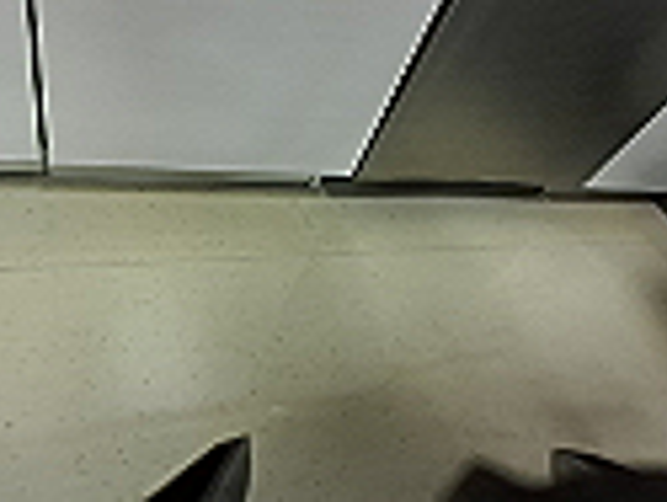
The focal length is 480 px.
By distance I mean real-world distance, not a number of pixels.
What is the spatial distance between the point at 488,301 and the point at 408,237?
196mm

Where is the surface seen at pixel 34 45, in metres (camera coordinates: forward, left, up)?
(0.526, 0.330, 0.227)

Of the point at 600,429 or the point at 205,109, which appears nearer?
the point at 205,109

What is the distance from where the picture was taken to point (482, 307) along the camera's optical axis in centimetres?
92.1

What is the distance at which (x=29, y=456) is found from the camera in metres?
0.522

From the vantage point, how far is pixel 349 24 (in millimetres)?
626

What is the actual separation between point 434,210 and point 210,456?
39.38 inches

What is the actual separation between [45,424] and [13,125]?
1.185ft

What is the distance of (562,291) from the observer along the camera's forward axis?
1043 millimetres

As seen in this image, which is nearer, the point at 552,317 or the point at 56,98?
the point at 56,98

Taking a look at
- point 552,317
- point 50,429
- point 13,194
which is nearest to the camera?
point 50,429

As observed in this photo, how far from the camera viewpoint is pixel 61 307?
0.632 m

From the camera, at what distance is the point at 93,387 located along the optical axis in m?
0.586

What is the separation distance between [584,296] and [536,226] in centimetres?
20.5

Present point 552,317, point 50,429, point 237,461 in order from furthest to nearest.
point 552,317 → point 50,429 → point 237,461

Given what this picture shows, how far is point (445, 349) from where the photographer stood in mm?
821

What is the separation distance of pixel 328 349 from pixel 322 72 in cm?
40.2

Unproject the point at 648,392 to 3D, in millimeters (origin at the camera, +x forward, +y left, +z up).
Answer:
(935, -596, -268)

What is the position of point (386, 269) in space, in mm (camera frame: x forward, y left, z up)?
(894, -98, -34)

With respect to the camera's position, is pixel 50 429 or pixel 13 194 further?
pixel 13 194

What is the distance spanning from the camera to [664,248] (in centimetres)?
133.1

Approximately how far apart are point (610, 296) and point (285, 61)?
0.890 m

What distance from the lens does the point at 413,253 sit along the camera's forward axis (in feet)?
3.124
